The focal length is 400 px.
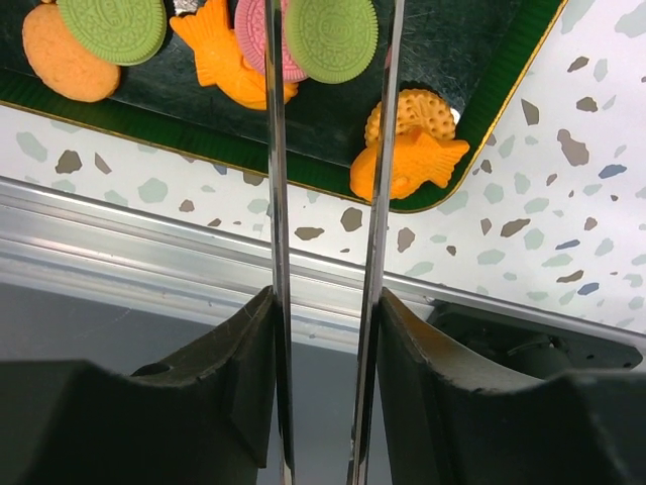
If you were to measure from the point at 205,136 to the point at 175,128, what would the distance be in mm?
16

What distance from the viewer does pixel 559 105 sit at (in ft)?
0.722

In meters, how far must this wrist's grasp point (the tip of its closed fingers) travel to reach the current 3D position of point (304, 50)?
0.110

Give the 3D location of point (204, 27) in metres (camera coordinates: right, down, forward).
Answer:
(-0.058, -0.101, 0.181)

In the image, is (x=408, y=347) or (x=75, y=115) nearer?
(x=408, y=347)

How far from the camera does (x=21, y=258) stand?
0.275 meters

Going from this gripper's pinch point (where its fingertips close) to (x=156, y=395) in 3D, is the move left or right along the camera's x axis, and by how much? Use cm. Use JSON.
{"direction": "left", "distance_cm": 1.8}

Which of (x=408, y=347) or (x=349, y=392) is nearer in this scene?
(x=408, y=347)

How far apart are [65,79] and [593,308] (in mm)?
391

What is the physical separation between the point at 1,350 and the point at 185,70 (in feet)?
0.975

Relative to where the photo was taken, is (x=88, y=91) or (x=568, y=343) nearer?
(x=88, y=91)

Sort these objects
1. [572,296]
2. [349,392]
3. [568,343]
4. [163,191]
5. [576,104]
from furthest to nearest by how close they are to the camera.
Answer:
[349,392] → [568,343] → [572,296] → [163,191] → [576,104]

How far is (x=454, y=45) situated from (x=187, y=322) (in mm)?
267

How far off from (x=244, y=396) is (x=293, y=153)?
174 millimetres

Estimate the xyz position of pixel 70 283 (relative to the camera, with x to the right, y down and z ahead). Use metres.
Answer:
(-0.192, 0.025, 0.289)

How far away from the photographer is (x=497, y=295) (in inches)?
12.21

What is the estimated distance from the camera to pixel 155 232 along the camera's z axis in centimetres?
26.7

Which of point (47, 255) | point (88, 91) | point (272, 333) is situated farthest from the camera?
point (47, 255)

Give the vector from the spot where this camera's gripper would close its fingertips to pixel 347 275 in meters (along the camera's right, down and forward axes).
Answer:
(0.014, 0.002, 0.144)

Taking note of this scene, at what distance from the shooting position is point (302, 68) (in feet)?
0.588

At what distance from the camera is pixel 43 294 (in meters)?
0.294

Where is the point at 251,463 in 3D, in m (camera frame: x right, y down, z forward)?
(-0.018, 0.049, 0.090)

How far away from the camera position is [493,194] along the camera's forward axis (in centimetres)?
25.4

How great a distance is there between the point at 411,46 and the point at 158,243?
0.657ft

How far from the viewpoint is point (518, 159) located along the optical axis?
23.9cm

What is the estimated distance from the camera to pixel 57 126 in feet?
0.731

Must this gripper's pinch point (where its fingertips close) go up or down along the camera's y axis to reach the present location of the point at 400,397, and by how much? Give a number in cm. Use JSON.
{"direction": "down", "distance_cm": 1.7}
